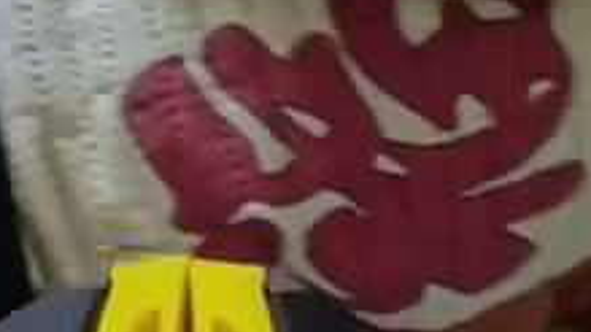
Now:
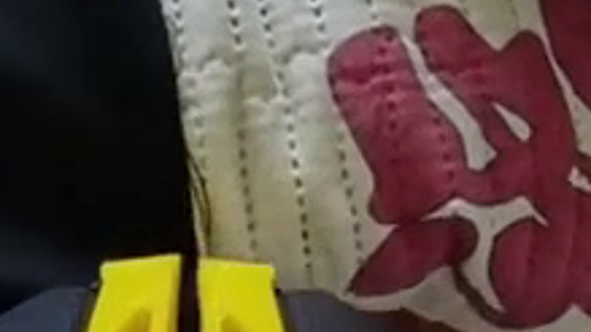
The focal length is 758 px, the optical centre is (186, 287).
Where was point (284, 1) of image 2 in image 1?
[86, 50]
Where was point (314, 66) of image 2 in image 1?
[110, 103]
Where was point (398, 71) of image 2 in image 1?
[182, 95]
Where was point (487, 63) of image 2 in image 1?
[273, 71]
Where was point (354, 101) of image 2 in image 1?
[146, 128]
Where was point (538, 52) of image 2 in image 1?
[328, 50]
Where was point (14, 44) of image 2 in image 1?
out of view
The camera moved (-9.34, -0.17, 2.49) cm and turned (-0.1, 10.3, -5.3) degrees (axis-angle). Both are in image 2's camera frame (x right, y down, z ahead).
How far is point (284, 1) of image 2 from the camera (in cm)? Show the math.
Match in image 1: (86, 50)
Lens distortion: too large to triangulate
Estimated depth: about 20.3 cm
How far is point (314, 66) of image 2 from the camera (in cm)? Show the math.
Match in image 1: (110, 103)
Lens distortion: too large to triangulate
Estimated depth: about 20.1 cm
